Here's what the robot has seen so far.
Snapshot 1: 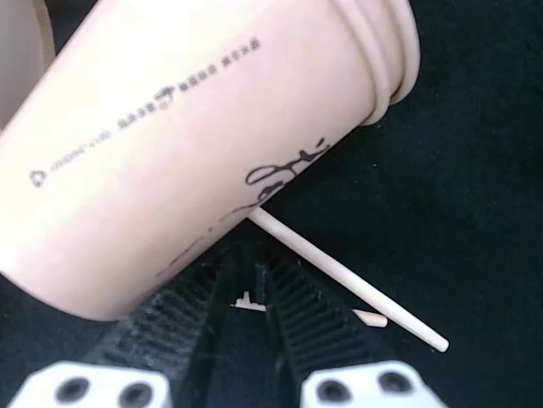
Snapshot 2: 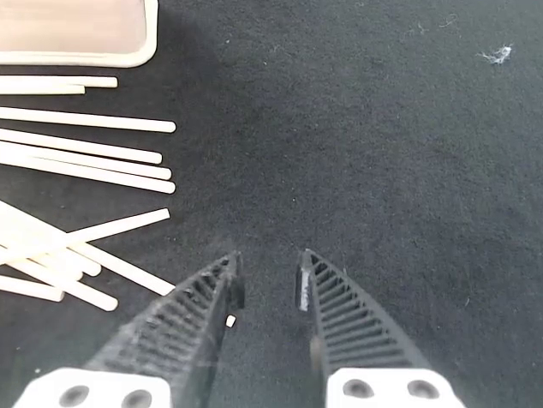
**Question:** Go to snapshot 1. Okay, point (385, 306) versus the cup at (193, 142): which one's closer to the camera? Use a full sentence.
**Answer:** Looking at point (385, 306) and the cup at (193, 142), what sits nearer the lens is the cup at (193, 142).

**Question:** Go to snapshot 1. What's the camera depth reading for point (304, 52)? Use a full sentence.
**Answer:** The range from the camera to point (304, 52) is 0.089 metres.

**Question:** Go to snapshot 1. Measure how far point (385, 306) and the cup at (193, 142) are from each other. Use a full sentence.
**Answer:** Measured in 3D, the distance from point (385, 306) to the cup at (193, 142) is 0.089 metres.

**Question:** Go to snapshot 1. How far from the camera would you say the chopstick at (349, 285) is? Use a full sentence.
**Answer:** The camera sees the chopstick at (349, 285) at a depth of 0.136 metres.

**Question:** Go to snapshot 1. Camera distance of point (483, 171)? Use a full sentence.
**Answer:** Looking through the camera, point (483, 171) is about 0.138 metres away.

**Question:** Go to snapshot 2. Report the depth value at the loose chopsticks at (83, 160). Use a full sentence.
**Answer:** Looking through the camera, the loose chopsticks at (83, 160) is about 0.205 metres away.

